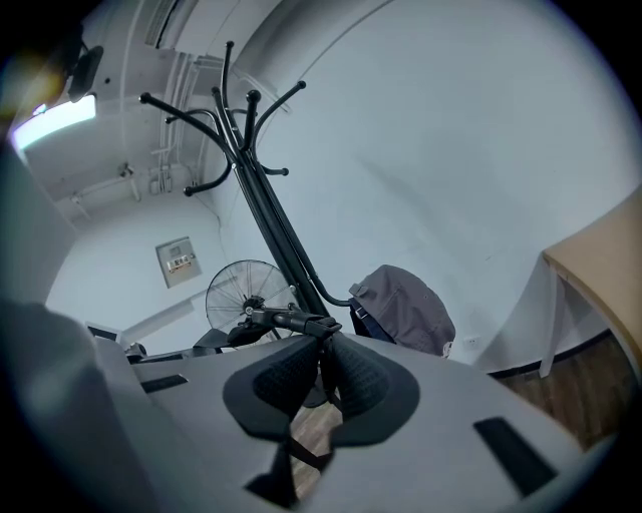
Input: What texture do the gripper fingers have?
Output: Their black inner faces have a fine, ridged or grid-like texture.
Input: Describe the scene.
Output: A wide, tilted view shows a room with pale walls, exposed pipes on the ceiling and a bright light. A black coat stand rises in the middle, with a round fan and a dark grey bag near it, and a wooden-topped table stands at the right. Black gripper fingers reach in over a light grey surface in the foreground.
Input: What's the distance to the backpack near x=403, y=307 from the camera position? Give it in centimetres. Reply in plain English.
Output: The backpack near x=403, y=307 is at a depth of 21.2cm.
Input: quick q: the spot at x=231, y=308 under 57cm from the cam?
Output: no
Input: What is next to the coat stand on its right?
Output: A dark grey bag is just to the right of the coat stand's lower part.
